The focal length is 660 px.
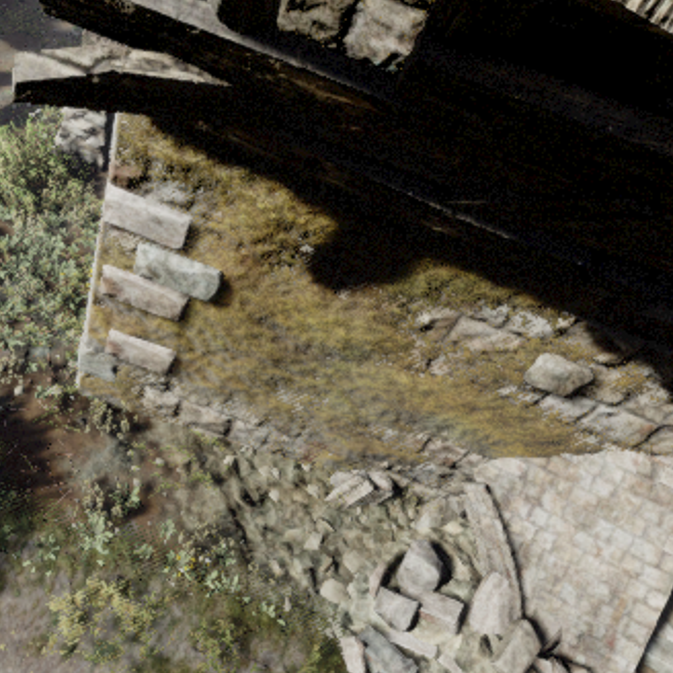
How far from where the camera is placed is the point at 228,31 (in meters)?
2.51

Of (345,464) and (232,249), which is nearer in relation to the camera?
(232,249)

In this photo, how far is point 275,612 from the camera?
637 cm

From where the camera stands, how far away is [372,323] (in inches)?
216

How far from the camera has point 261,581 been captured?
21.4ft

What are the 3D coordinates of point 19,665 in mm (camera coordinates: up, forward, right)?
(-2548, 5428, -2533)

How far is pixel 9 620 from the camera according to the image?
5.59 metres

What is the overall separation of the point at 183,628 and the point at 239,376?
2.16 m

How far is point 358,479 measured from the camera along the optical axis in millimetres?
7067

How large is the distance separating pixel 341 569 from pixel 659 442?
312 centimetres

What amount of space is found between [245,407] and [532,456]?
2.76 metres

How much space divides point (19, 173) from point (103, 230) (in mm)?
4715

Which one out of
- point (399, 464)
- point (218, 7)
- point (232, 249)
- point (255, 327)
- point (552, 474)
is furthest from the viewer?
point (399, 464)

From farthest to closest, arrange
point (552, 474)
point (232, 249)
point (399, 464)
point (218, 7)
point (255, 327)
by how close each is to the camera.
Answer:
point (399, 464)
point (552, 474)
point (255, 327)
point (232, 249)
point (218, 7)

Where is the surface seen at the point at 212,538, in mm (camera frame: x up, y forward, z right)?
(-1890, 6614, -1237)

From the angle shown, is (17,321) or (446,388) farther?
(17,321)

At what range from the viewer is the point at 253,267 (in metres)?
5.19

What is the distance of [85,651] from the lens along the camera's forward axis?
5.58 metres

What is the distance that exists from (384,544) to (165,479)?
7.58 ft

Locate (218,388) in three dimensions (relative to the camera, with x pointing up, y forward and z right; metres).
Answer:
(-0.48, 6.53, -1.19)

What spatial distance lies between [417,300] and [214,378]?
7.47 feet

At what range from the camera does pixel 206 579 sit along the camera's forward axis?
6.34 m
